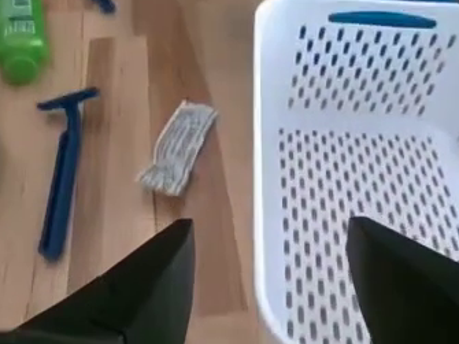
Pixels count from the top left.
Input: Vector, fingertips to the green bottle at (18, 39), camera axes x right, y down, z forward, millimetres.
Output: -163, -101, 199
